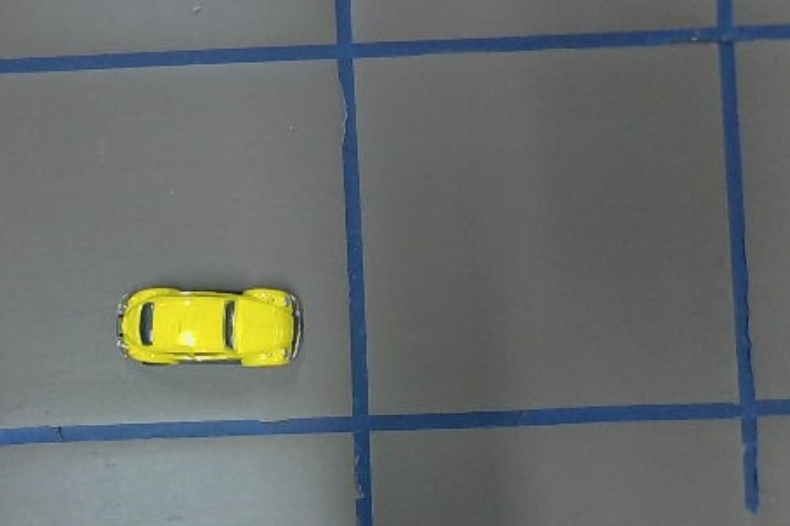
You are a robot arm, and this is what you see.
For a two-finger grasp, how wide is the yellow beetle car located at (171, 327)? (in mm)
42

